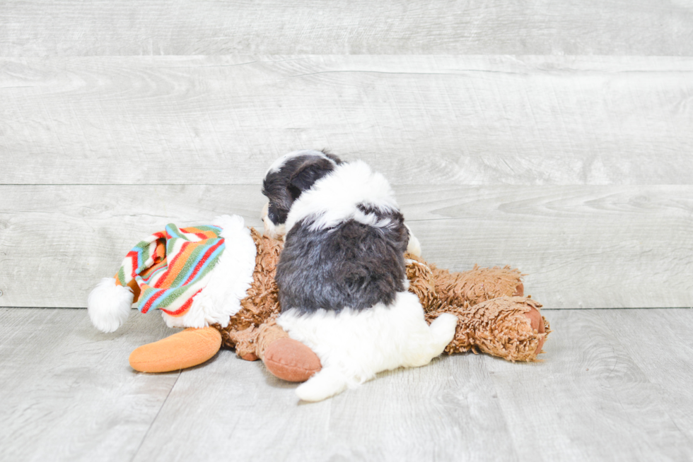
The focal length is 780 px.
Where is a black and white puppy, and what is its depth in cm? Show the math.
Pixel: (346, 271)
Edge pixels: (305, 150), (380, 371)
Apparent size = sqrt((380 - 305)^2 + (371 - 150)^2) = 233 px
True size ≈ 21.6 cm
Distance = focal length * true size / apparent size = 780 * 21.6 / 233 = 72.3 cm
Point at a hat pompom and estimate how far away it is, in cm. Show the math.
Pixel: (109, 304)
Edge pixels: (102, 331), (114, 278)
Apparent size = sqrt((114 - 102)^2 + (331 - 278)^2) = 54 px
True size ≈ 5.3 cm
Distance = focal length * true size / apparent size = 780 * 5.3 / 54 = 76.6 cm
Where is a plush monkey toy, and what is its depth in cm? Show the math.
Pixel: (247, 300)
Edge pixels: (92, 293), (548, 325)
Apparent size = sqrt((548 - 92)^2 + (325 - 293)^2) = 457 px
True size ≈ 45.0 cm
Distance = focal length * true size / apparent size = 780 * 45.0 / 457 = 76.8 cm
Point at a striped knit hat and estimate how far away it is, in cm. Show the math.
Pixel: (181, 276)
Edge pixels: (89, 309), (256, 251)
Apparent size = sqrt((256 - 89)^2 + (309 - 251)^2) = 177 px
True size ≈ 17.4 cm
Distance = focal length * true size / apparent size = 780 * 17.4 / 177 = 76.7 cm
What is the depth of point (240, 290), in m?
0.765
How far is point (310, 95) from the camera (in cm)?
83.6
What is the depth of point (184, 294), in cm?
75.1
